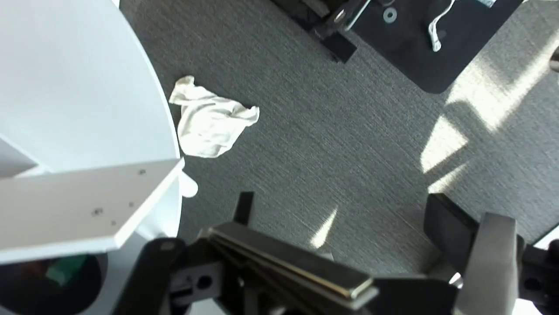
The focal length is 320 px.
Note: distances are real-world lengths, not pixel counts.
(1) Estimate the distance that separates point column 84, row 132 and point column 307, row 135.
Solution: 90.4 centimeters
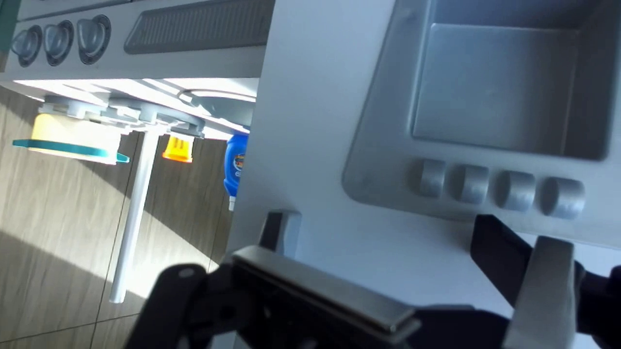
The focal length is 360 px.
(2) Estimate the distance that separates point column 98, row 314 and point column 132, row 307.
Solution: 17.7 centimeters
